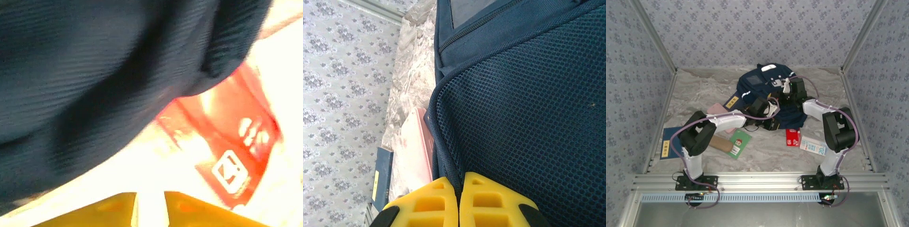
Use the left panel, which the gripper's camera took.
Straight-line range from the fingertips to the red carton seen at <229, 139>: 0.111 m.
